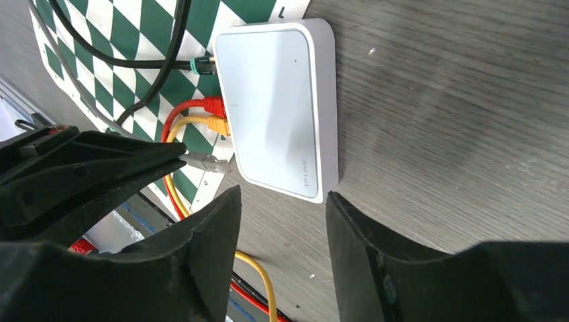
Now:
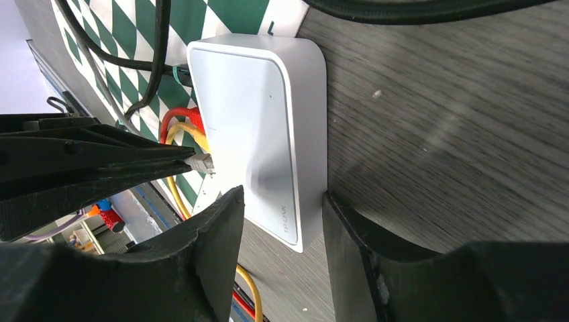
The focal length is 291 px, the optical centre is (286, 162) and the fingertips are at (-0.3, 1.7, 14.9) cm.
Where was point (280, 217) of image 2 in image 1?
[301, 172]
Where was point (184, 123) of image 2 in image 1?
[191, 116]
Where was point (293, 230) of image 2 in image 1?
[314, 182]
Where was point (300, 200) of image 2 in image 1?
[321, 153]
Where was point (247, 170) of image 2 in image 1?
[267, 137]
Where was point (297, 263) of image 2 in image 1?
[304, 228]
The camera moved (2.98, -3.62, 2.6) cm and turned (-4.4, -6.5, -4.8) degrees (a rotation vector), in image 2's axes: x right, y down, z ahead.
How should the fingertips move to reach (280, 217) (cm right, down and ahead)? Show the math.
Match in image 1: (301, 172)
Lens distortion: small
Without the rotation = (301, 172) rotated by (4.4, 6.5, 4.8) degrees = (334, 152)
Parallax in y = 152 - 217 = -65 px
Pixels from centre = 152 - 162 = -10 px
Depth = (focal length * move down - pixels from centre * move ahead) / parallax = (291 * (-3.62) - (-10) * 2.6) / (-65) = (-1053.42 - (-26)) / (-65) = -1027.42 / (-65) = 15.8 cm
Right of the camera = (x - centre x) * depth / focal length = (280 - 286) * 15.8 / 291 = -0.3 cm
Down from the camera = (y - centre y) * depth / focal length = (217 - 162) * 15.8 / 291 = 3.0 cm
Offset = (right, down, depth) - fingertips = (-0.3, 3.0, 15.8) - (-0.3, 1.7, 14.9) = (0.0, 1.3, 0.9) cm
Is that point where the fingertips would close? maybe
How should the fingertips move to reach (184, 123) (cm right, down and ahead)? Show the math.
Match in image 1: (191, 116)
Lens distortion: small
Without the rotation = (191, 116) rotated by (4.4, 6.5, 4.8) degrees = (230, 88)
Parallax in x = 230 - 184 = 46 px
Pixels from centre = 230 - 286 = -56 px
Depth = (focal length * move right - pixels from centre * move ahead) / parallax = (291 * 2.98 - (-56) * 2.6) / 46 = (867.18 - (-145.6)) / 46 = 1012.78 / 46 = 22.0 cm
Right of the camera = (x - centre x) * depth / focal length = (184 - 286) * 22.0 / 291 = -7.7 cm
Down from the camera = (y - centre y) * depth / focal length = (123 - 162) * 22.0 / 291 = -2.9 cm
Offset = (right, down, depth) - fingertips = (-7.7, -2.9, 22.0) - (-0.3, 1.7, 14.9) = (-7.4, -4.6, 7.1) cm
Is that point where the fingertips would close? no
